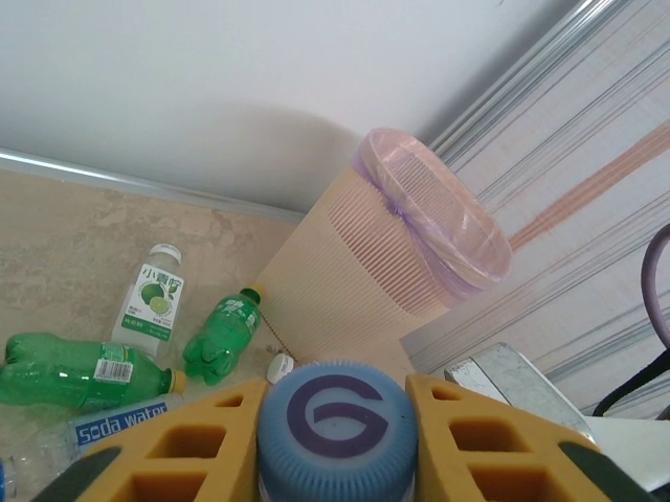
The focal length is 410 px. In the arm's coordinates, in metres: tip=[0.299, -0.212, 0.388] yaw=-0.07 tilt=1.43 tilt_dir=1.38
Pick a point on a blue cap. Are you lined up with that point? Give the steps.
Blue cap: at (337, 433)
Going straight down, the gripper lands at: (334, 397)
Offset right in the picture ≈ -0.005 m
Offset up in the picture ≈ -0.014 m
Picture right, in the arm's axes = (cos(yaw), sin(yaw)) = (cos(-0.07), sin(-0.07)) = (0.998, -0.070)
Picture up, in the arm's axes = (-sin(yaw), cos(yaw)) = (0.070, 0.998)
Move = offset right · picture right + offset up · picture up = -0.005 · (0.998, -0.070) + (-0.014) · (0.070, 0.998) = (-0.006, -0.014) m
Target = tip + move = (0.299, -0.212) + (-0.006, -0.014) = (0.293, -0.226) m
Length of the move = √((-0.006)² + (-0.014)²) = 0.015 m
Lined up (within 0.02 m)? 0.015 < 0.02, so yes
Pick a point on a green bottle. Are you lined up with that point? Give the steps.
Green bottle: at (225, 335)
Going straight down, the gripper lands at: (334, 397)
Offset right in the picture ≈ 0.082 m (measured in the arm's xy plane; from this camera angle, the point appears left of the landing spot)
Offset up in the picture ≈ 0.270 m
Picture right, in the arm's axes = (cos(yaw), sin(yaw)) = (cos(-0.07), sin(-0.07)) = (0.998, -0.070)
Picture up, in the arm's axes = (-sin(yaw), cos(yaw)) = (0.070, 0.998)
Move = offset right · picture right + offset up · picture up = 0.082 · (0.998, -0.070) + 0.270 · (0.070, 0.998) = (0.101, 0.264) m
Target = tip + move = (0.299, -0.212) + (0.101, 0.264) = (0.400, 0.052) m
Length of the move = √(0.101² + 0.264²) = 0.283 m
Lined up (within 0.02 m)? 0.283 ≥ 0.02, so no
